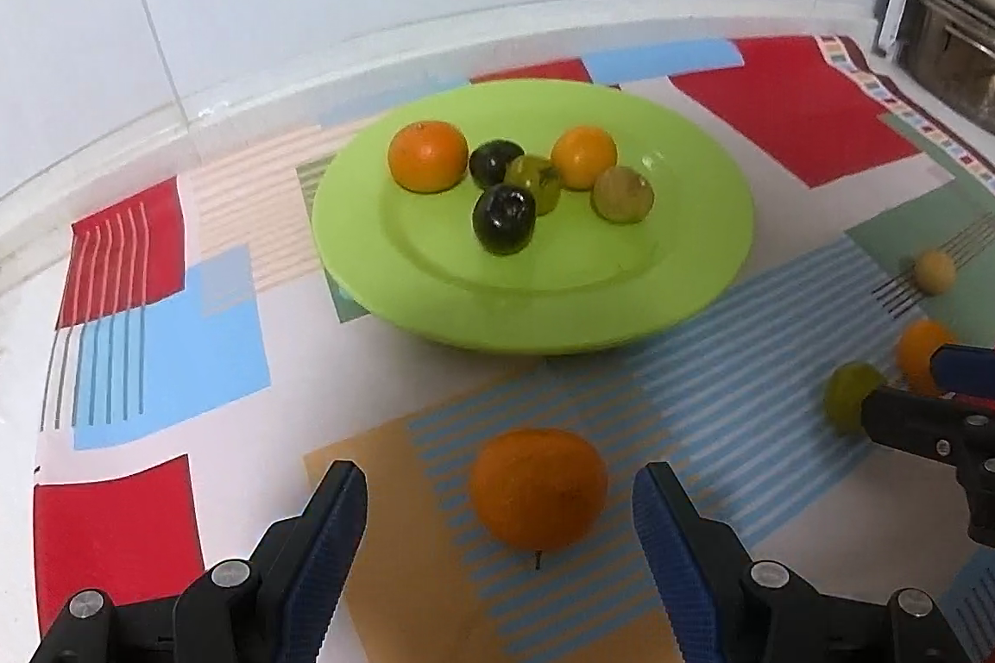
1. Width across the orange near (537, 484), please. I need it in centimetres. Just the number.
4.0
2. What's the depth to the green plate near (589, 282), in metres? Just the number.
0.224
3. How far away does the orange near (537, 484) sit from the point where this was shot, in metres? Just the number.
0.141
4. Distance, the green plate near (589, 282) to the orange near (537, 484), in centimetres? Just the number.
10.9
